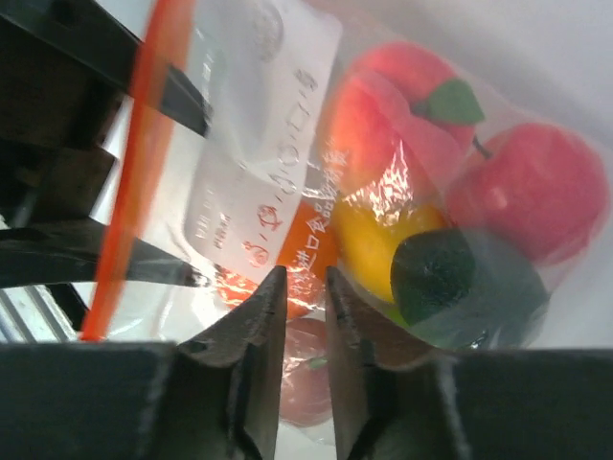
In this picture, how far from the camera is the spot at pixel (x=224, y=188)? Looks like 174 mm.
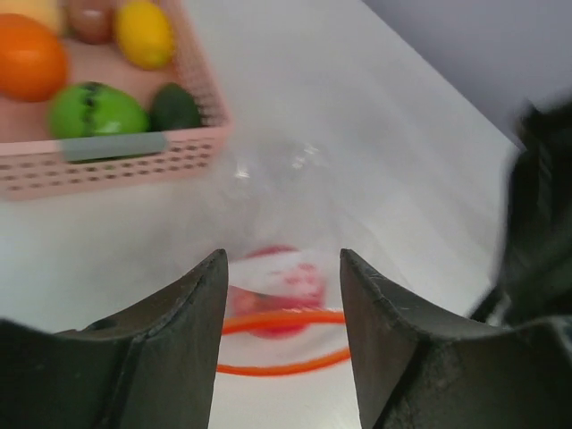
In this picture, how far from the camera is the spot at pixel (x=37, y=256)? Looks like 288 mm.
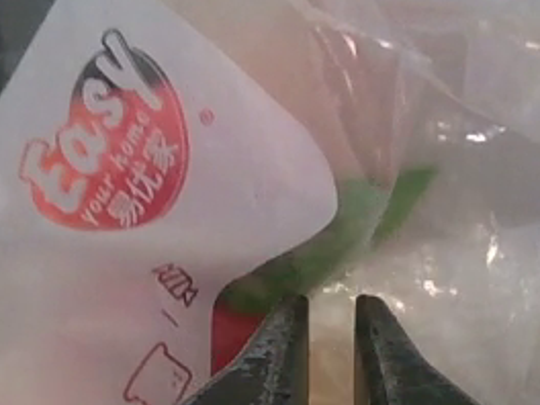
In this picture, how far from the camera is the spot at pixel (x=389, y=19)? Looks like 159 mm.
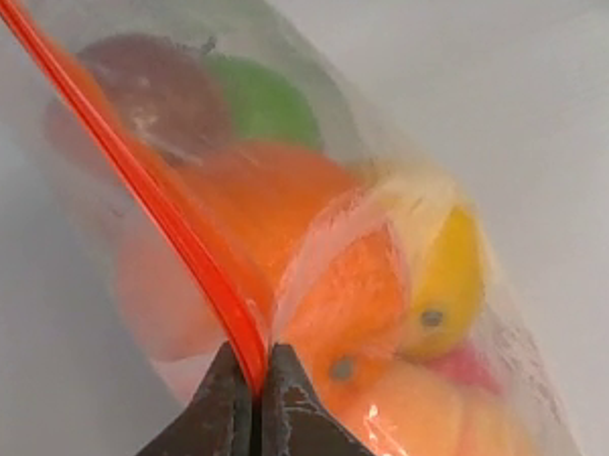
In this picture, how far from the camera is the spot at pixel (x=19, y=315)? Looks like 403 mm.
